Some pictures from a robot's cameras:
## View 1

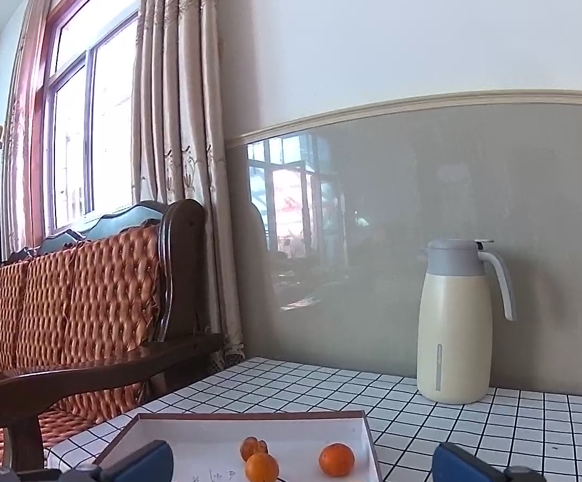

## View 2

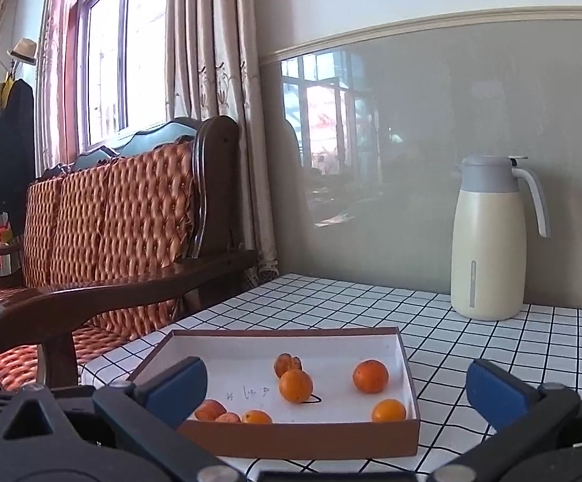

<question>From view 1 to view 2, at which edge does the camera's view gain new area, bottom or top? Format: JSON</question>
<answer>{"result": "bottom"}</answer>
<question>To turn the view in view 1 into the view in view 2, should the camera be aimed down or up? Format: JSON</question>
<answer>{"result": "down"}</answer>
